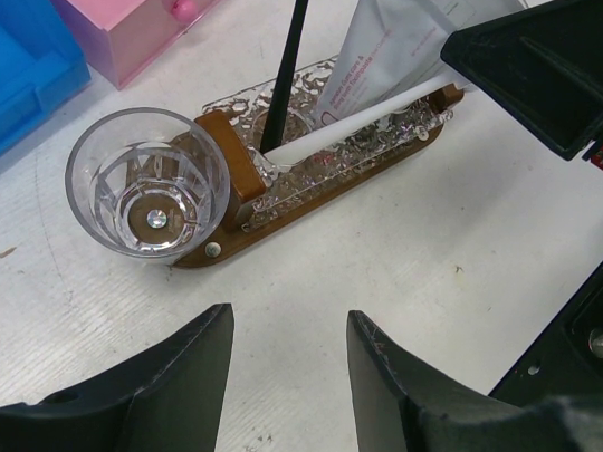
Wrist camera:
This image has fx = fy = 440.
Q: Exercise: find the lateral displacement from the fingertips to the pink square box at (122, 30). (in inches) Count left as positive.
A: +4.7
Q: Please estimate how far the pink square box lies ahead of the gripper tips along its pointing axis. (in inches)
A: 8.9
